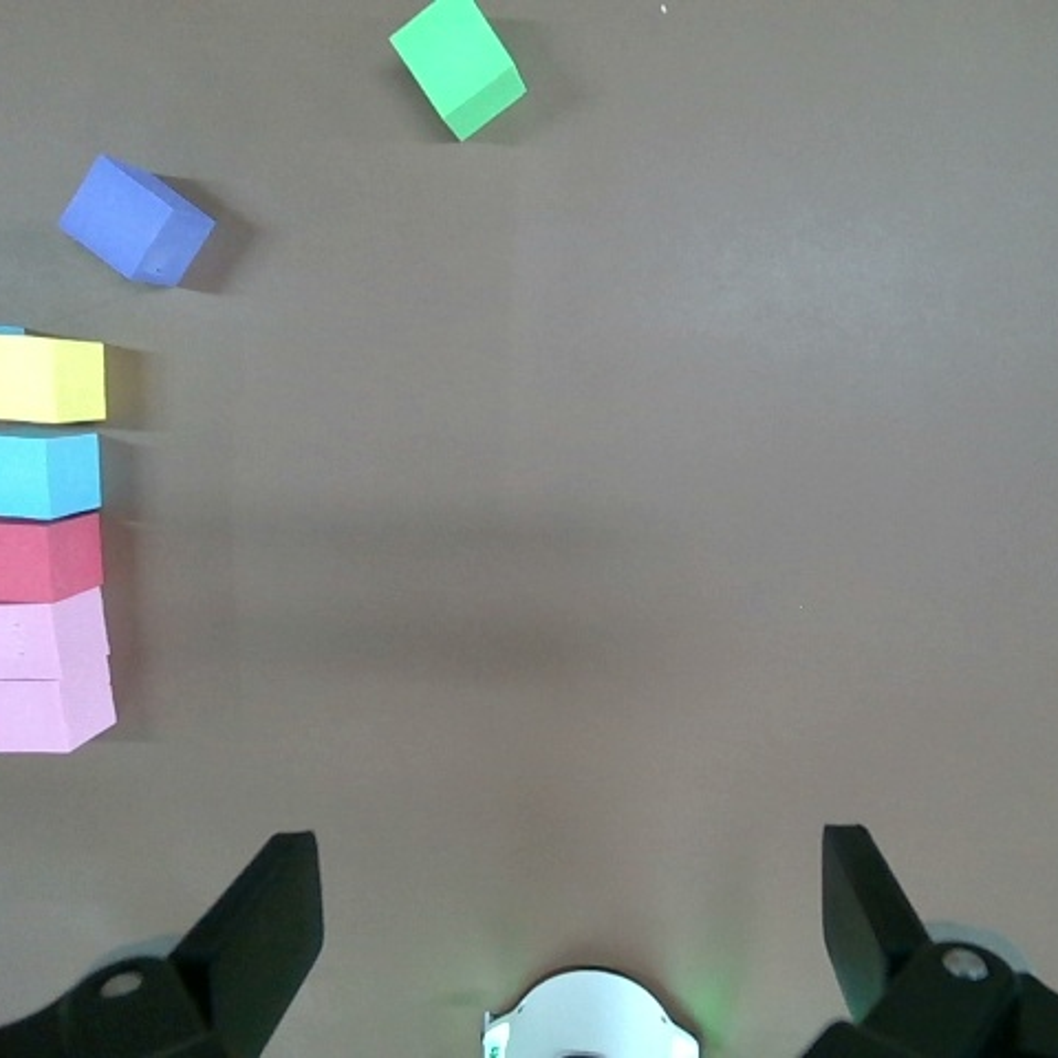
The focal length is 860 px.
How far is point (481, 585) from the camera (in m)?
0.686
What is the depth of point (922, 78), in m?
0.607
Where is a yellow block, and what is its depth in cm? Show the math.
Location: (23, 375)
Opposite edges: (36, 336), (36, 422)
Apparent span = 422 - 336 = 86 px
Physical span ≈ 6.1 cm
Depth = focal length × physical span / apparent span = 860 × 6.1 / 86 = 61.0 cm
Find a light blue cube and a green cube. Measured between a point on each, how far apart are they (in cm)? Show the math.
Light blue cube: pixel (126, 214), depth ≈ 58.3 cm
Green cube: pixel (450, 45), depth ≈ 55.6 cm
Gap in the image plane ≈ 25.1 cm
Depth gap = 58.3 - 55.6 = 2.7 cm
Straight-line distance = √(gap in the image plane² + depth gap²) = √(25.1² + 2.7²) = 25.2 cm
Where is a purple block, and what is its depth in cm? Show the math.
Location: (29, 640)
Opposite edges: (37, 605), (47, 679)
Apparent span = √((47 - 37)² + (679 - 605)²) = 75 px
Physical span ≈ 5.9 cm
Depth = focal length × physical span / apparent span = 860 × 5.9 / 75 = 67.7 cm
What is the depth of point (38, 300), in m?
0.656
